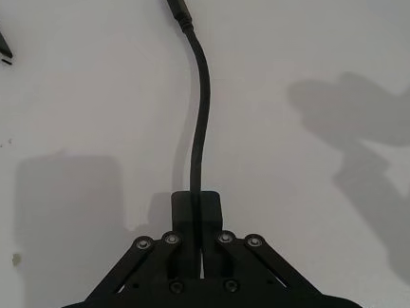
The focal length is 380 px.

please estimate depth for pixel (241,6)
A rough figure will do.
about 0.23 m
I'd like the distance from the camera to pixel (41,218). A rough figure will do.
about 0.17 m
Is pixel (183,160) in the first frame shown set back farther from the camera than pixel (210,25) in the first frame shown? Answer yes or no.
no
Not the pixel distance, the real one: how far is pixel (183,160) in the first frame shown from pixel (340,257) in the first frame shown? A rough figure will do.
about 0.09 m
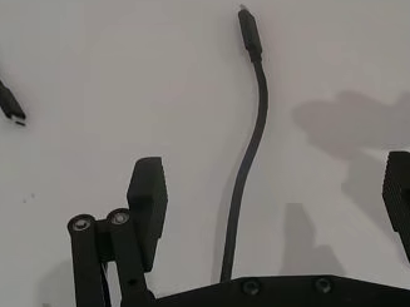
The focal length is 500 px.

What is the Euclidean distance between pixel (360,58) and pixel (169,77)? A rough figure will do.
about 0.12 m
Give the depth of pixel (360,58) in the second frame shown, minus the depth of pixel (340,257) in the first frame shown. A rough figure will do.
0.12 m
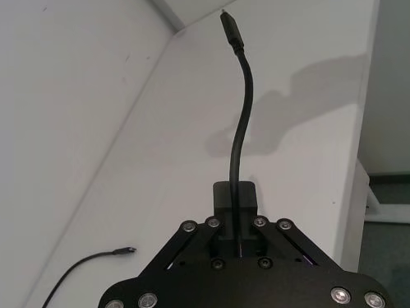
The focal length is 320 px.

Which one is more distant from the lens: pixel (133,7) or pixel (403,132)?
pixel (403,132)
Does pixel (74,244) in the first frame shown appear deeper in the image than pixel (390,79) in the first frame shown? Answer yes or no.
no
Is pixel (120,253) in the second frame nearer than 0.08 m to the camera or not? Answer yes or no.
no
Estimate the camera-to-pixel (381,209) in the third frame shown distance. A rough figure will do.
about 0.94 m
